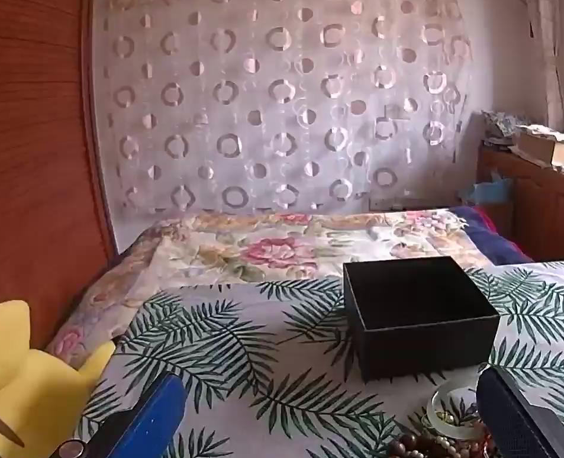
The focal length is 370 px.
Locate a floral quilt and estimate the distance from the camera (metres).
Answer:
[284, 246], 1.336 metres

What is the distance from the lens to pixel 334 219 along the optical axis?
1.516 meters

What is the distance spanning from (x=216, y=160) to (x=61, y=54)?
1.297 m

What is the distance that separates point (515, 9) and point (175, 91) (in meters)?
2.310

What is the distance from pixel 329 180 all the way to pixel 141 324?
1928 mm

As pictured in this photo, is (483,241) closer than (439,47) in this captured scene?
Yes

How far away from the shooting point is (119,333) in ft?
2.455

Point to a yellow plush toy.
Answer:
[6, 399]

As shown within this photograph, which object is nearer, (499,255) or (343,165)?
(499,255)

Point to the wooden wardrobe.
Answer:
(6,104)

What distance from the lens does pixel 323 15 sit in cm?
189.2

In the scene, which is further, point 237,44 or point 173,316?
point 237,44

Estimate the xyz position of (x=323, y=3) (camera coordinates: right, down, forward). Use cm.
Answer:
(19.6, -135.6, 186.6)

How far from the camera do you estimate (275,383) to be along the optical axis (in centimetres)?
30.6

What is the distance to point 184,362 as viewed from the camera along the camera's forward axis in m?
0.343

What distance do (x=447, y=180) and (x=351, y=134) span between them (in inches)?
27.90

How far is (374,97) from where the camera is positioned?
81.00 inches

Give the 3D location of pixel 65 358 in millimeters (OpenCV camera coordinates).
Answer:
(-499, 271, 680)

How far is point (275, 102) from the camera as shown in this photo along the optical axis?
2.073 metres

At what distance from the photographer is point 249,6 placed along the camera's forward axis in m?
1.874
